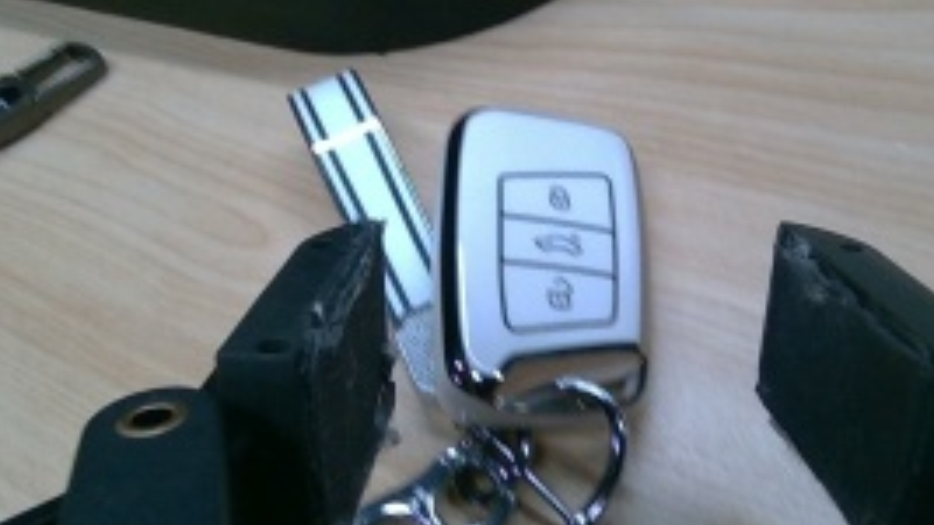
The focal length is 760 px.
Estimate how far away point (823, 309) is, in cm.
8.7
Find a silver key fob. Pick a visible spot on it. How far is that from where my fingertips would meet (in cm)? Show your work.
Where the fingertips would meet: pixel (572, 310), depth ~ 11.2 cm
Silver key fob: pixel (543, 215), depth ~ 13.7 cm
Ahead = object depth - fingertip depth = 13.7 - 11.2 = 2.5 cm
Right of the fingertips ~ -0.3 cm
Down from the fingertips ~ -1.5 cm
Straight-line distance = sqrt(ahead**2 + right**2 + down**2) = sqrt(2.5**2 + (-0.3)**2 + (-1.5)**2) = 2.9 cm
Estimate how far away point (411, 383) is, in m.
0.145
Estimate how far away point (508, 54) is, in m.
0.201
